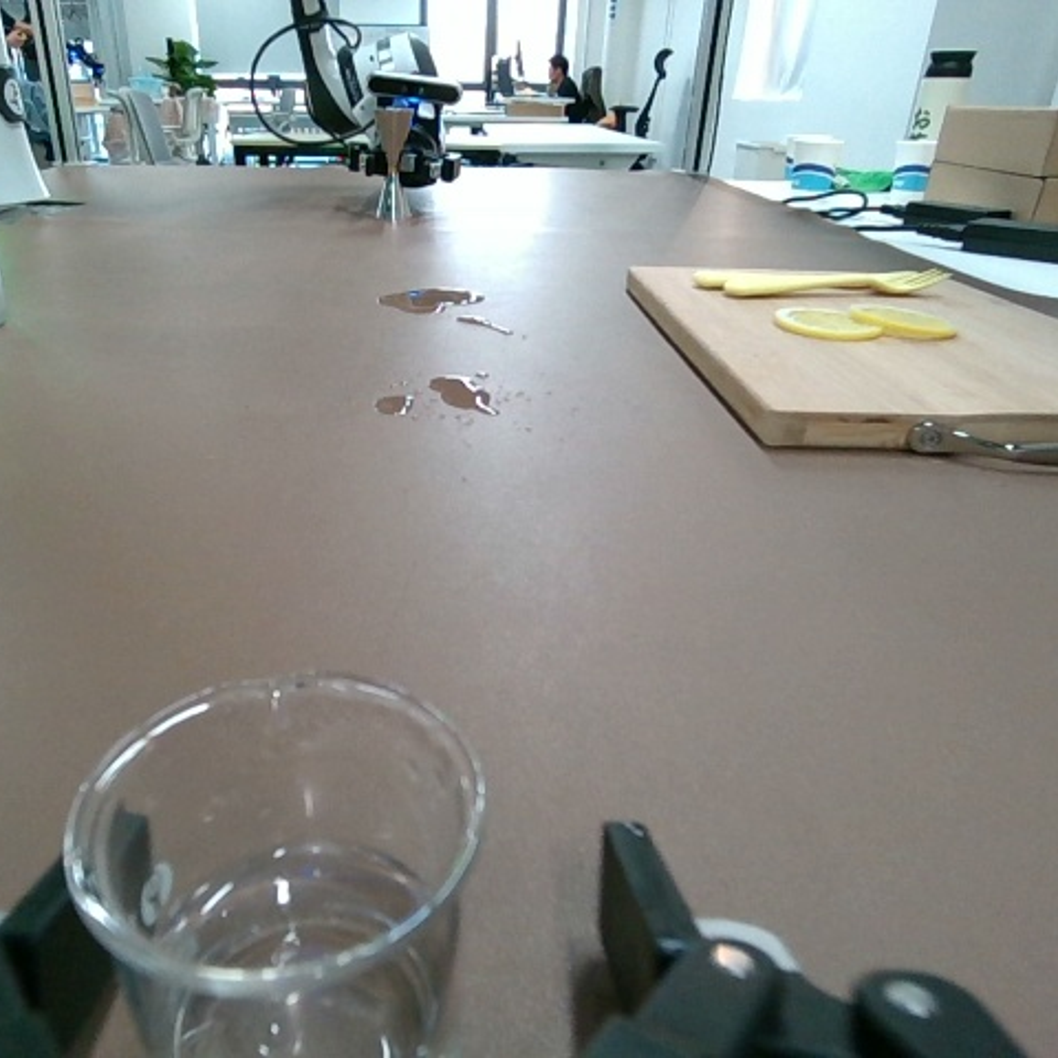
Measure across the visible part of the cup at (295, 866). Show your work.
True size: about 6.8 cm
Edge pixels: (65, 866), (470, 866)
Size in the image = 470 - 65 = 405 px
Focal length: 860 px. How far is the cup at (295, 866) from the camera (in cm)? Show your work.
Depth = focal length * true size / size in the image = 860 * 6.8 / 405 = 14.4 cm
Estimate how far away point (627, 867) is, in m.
0.131
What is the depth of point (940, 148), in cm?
113.1
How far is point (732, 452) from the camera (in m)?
0.359
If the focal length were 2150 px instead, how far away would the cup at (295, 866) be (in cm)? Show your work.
Depth = focal length * true size / size in the image = 2150 * 6.8 / 405 = 36.1 cm
